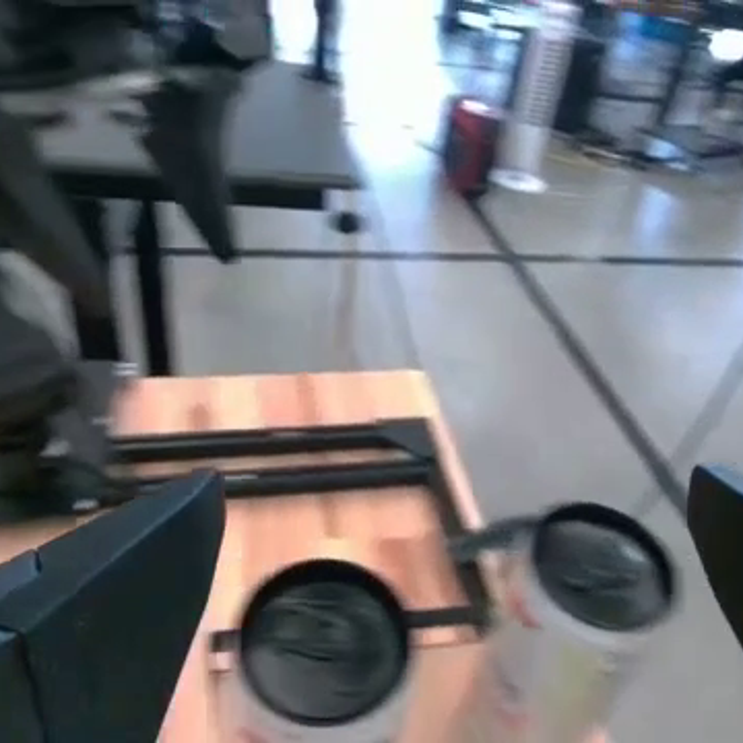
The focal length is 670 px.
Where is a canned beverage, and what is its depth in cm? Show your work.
Position in the image: (320, 677)
Edges: (238, 651), (409, 651)
Apparent span = 409 - 238 = 171 px
Actual span ≈ 5.1 cm
Distance = focal length × actual span / apparent span = 670 × 5.1 / 171 = 20.0 cm
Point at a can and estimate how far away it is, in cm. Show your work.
Position in the image: (587, 587)
Edges: (499, 612), (640, 654)
Apparent span = √((640 - 499)² + (654 - 612)²) = 147 px
Actual span ≈ 5.0 cm
Distance = focal length × actual span / apparent span = 670 × 5.0 / 147 = 22.8 cm
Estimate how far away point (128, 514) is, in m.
0.085
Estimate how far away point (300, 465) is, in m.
0.649
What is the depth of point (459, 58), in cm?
503.5
